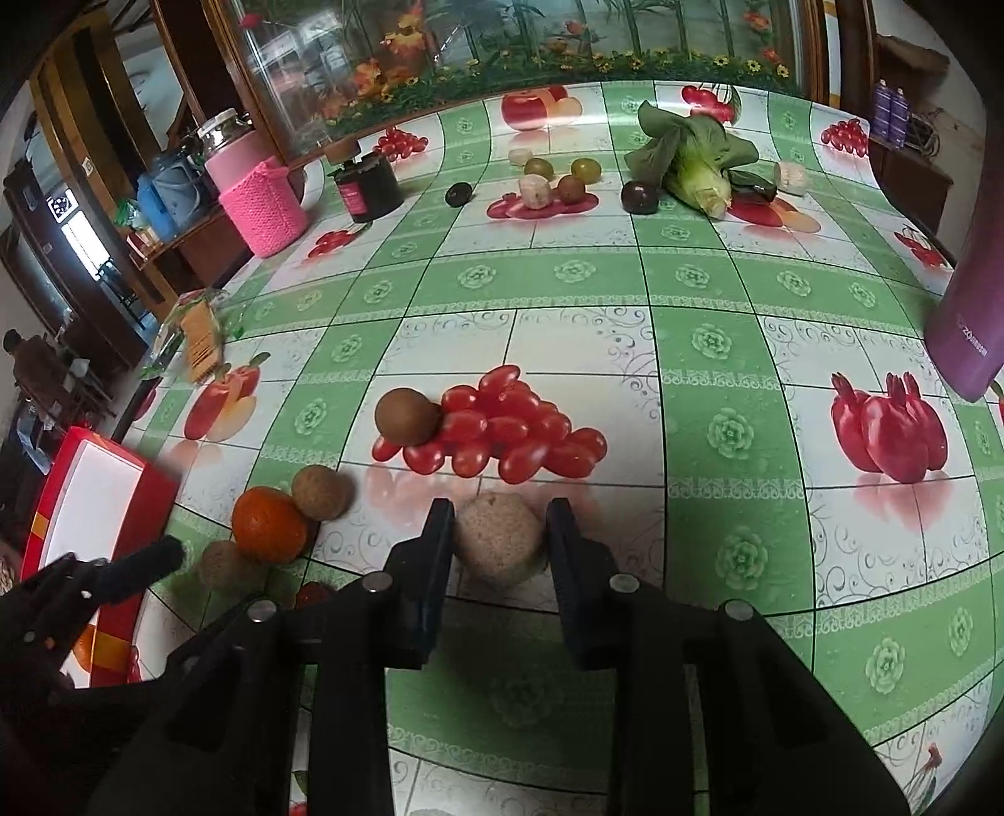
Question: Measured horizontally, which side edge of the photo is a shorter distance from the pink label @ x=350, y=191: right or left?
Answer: left

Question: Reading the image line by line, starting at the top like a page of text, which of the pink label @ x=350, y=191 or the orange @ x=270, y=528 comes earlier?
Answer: the pink label

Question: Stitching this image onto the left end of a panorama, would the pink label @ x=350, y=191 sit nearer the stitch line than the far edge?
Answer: no

